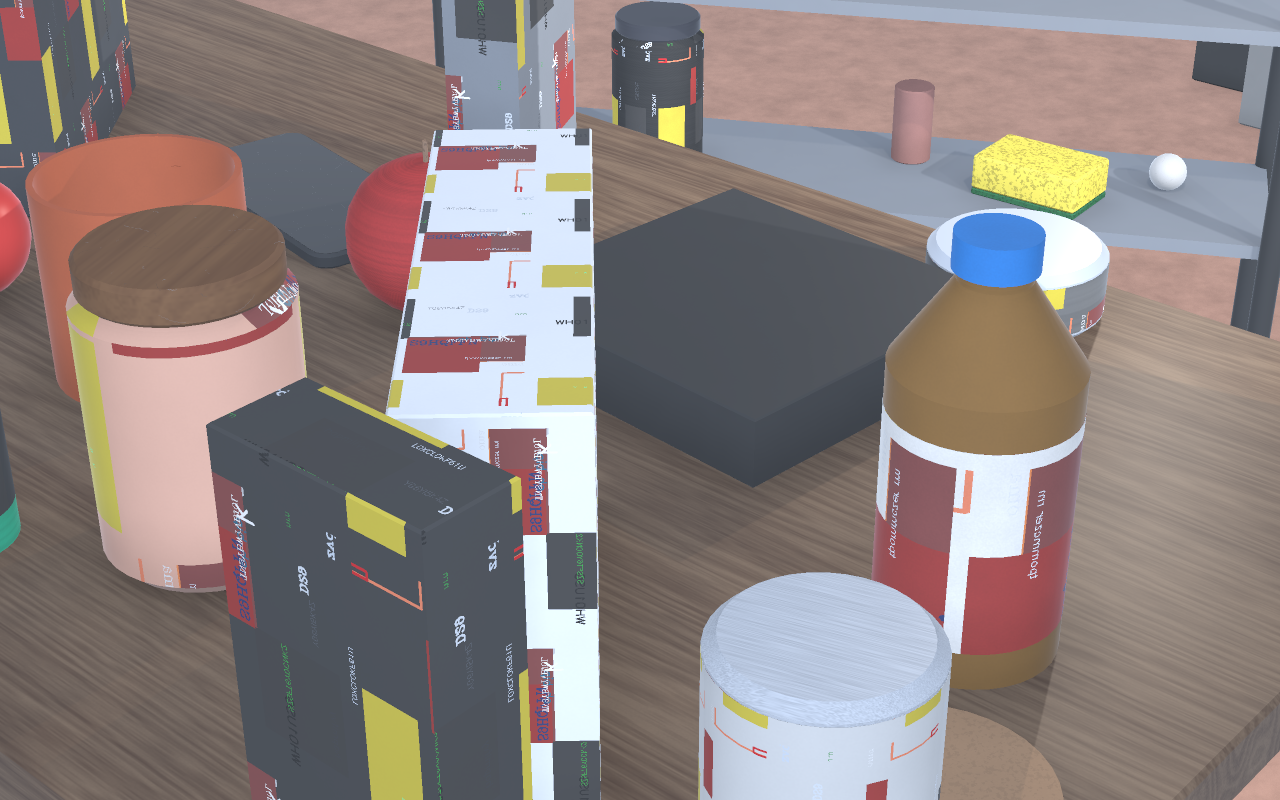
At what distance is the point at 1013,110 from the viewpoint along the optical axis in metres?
3.785

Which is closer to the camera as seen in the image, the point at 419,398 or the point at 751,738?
the point at 751,738

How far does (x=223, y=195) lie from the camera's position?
0.869m

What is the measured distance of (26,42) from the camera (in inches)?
40.39

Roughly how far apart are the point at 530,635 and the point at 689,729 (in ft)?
0.397

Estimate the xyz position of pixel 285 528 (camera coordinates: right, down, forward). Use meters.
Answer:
(-0.091, 0.033, 0.527)

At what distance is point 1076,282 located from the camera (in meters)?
0.928

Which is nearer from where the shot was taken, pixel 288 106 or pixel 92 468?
pixel 92 468

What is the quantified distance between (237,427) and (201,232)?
23.4 centimetres

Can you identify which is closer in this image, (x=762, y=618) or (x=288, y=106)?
(x=762, y=618)

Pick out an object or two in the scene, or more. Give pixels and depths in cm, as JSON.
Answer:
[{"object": "box", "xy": [749, 331], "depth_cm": 88.5}, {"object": "bottle", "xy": [984, 456], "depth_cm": 66.9}]

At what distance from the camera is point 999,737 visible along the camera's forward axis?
2.249 feet

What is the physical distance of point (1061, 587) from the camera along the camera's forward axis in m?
0.714

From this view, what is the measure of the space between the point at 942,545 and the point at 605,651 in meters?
0.130

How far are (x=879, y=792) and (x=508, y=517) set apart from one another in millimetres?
119

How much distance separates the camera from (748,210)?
3.273ft

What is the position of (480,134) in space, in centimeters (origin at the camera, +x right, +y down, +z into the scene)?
(-5.8, -9.6, 73.8)

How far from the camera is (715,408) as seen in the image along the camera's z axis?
2.730ft
